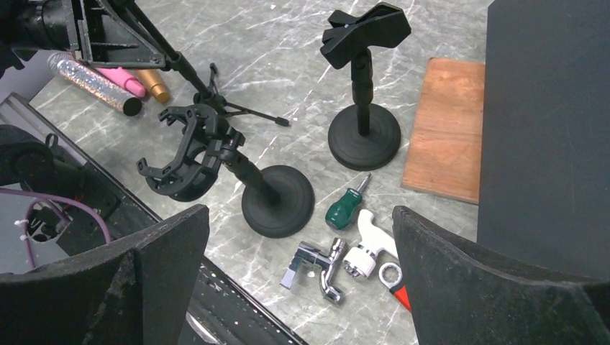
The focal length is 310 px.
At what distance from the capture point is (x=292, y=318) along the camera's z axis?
415 mm

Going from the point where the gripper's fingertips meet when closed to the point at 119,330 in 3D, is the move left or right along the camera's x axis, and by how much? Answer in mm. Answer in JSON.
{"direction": "left", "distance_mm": 44}

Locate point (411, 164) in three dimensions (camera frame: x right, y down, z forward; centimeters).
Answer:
(14.4, -1.0, 44.4)

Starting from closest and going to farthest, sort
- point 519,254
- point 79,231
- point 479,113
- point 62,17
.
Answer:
point 519,254, point 62,17, point 479,113, point 79,231

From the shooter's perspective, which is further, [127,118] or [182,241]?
[127,118]

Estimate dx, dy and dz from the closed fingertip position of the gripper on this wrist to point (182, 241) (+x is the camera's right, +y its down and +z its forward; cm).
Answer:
(-4.3, 0.8, -3.1)

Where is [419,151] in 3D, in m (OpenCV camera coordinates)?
(0.156, -0.028, 0.448)

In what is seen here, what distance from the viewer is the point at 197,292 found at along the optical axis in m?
0.45

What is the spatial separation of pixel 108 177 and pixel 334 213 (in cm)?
40.3

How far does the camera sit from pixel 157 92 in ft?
1.82

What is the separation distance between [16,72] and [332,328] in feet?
2.58

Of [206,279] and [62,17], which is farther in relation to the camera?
[206,279]

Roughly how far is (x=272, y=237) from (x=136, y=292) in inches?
14.50

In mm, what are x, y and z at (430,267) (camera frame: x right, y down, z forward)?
(38, 30, 98)

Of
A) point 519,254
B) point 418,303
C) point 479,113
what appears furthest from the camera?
point 479,113

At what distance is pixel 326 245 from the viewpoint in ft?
1.44

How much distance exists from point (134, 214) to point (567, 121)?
586mm

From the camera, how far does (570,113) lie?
11.73 inches

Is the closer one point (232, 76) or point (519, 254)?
point (519, 254)

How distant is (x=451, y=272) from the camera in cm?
8.3

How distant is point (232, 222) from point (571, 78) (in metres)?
0.45

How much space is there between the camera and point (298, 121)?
512 millimetres

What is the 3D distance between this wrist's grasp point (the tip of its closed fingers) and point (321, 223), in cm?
30.7

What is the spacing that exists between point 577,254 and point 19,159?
2.107ft

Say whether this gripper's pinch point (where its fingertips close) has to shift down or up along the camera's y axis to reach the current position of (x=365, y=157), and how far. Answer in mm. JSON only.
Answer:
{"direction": "up", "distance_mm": 38}

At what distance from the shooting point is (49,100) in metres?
0.63

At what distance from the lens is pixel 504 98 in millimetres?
399
